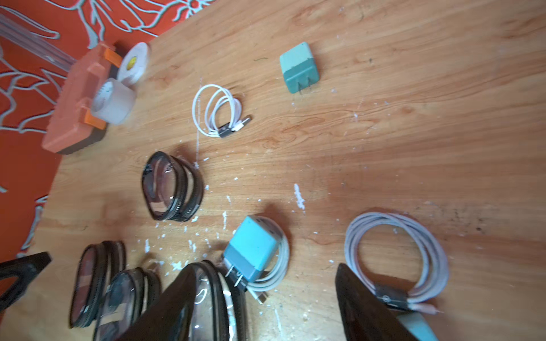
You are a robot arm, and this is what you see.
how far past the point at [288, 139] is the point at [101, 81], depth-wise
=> ~0.259 meters
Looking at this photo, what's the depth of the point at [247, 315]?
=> ~0.204 meters
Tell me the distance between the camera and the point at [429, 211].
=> ~0.159 meters
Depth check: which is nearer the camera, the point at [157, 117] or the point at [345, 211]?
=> The point at [345, 211]
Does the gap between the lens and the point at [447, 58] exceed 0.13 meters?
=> Yes
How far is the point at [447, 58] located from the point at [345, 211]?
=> ~0.171 meters
